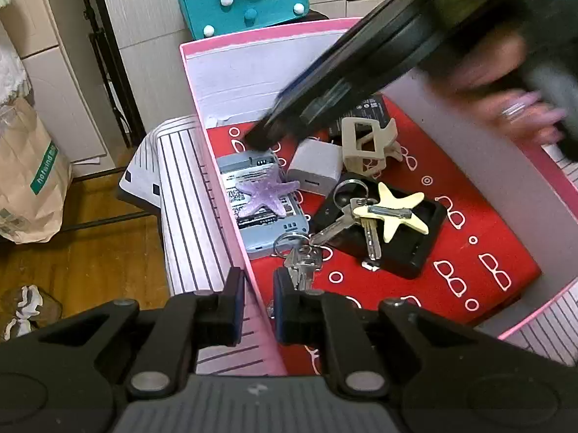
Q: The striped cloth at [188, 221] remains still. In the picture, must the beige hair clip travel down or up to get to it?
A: down
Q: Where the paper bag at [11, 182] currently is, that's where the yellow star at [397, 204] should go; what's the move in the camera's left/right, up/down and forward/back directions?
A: 73.3cm to the left, 3.2cm up, 54.2cm forward
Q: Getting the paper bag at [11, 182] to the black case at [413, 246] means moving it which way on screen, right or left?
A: right
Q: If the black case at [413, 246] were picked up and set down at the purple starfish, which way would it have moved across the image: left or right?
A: left
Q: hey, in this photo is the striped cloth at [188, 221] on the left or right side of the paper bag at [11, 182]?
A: right
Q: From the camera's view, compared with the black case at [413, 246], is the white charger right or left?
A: left
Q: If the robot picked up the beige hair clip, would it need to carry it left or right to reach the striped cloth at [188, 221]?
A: left
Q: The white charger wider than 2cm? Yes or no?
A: yes
